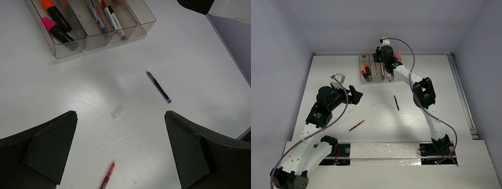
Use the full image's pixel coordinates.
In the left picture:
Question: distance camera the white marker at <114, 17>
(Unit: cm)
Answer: It's roughly 47.5 cm from the lens.

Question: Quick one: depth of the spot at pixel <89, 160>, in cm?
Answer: It's 33.0 cm away.

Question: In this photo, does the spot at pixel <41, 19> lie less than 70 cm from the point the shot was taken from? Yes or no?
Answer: yes

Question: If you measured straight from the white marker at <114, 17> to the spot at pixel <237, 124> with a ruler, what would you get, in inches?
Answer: Estimated: 22.0 in.

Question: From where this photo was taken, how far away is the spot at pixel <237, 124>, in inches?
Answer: Somewhere near 21.3 in.

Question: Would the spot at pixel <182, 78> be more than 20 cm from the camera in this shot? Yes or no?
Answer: yes

